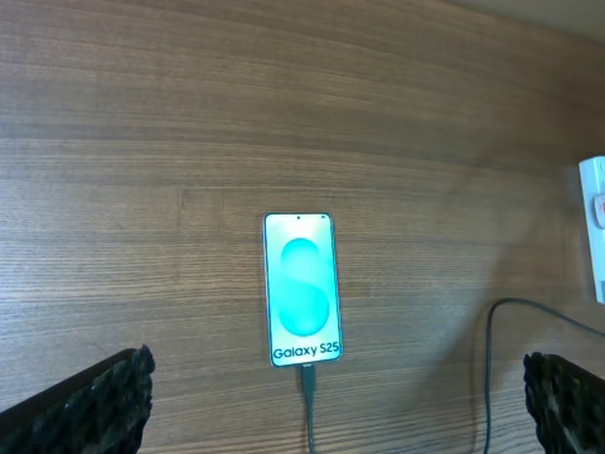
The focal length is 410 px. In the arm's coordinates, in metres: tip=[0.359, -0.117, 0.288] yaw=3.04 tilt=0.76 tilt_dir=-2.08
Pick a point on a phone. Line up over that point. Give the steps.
Phone: at (299, 232)
Spot straight below the gripper: (225, 333)
Error right in the picture ≈ 0.063 m
Error up in the picture ≈ 0.098 m
Picture right, in the arm's axes = (cos(yaw), sin(yaw)) = (cos(3.04), sin(3.04)) = (-0.995, 0.101)
Picture up, in the arm's axes = (-sin(yaw), cos(yaw)) = (-0.101, -0.995)
Move = error right × picture right + error up × picture up = 0.063 × (-0.995, 0.101) + 0.098 × (-0.101, -0.995) = (-0.073, -0.091) m
Target = tip + move = (0.359, -0.117) + (-0.073, -0.091) = (0.286, -0.208) m
Distance to move = √((-0.073)² + (-0.091)²) = 0.117 m
Lined up before the move (within 0.02 m)? 0.117 ≥ 0.02, so no
